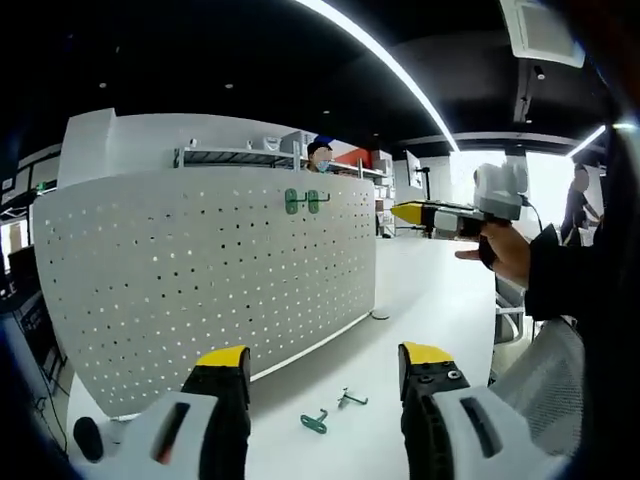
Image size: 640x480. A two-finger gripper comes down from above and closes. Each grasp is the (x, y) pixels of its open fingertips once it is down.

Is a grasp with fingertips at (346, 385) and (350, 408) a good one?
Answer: Yes

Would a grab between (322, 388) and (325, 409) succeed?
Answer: No

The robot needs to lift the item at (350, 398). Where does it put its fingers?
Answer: [[324, 400], [368, 394]]

